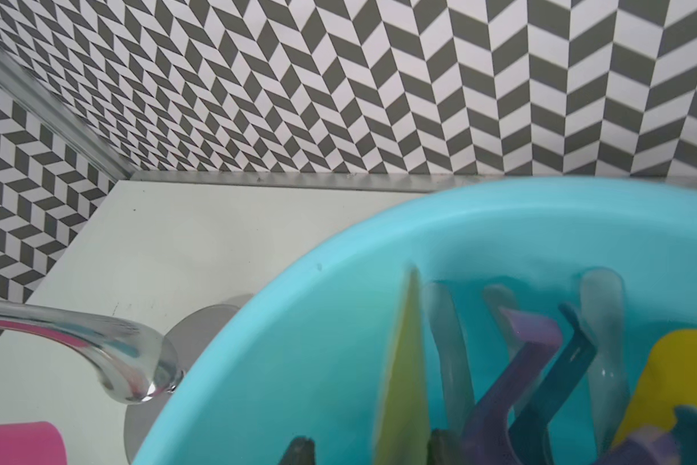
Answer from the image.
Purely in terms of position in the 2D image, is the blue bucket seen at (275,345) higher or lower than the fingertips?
higher
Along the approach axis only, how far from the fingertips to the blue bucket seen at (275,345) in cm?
3.7
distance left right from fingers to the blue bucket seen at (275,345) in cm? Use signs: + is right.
-2.9
